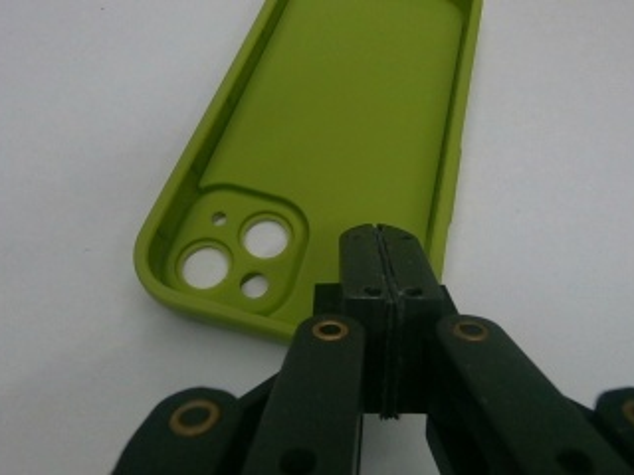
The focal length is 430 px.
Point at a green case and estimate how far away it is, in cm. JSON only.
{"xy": [319, 155], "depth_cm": 13.4}
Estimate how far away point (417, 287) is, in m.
0.073
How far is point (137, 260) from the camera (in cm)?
10.7
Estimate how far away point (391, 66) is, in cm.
15.4
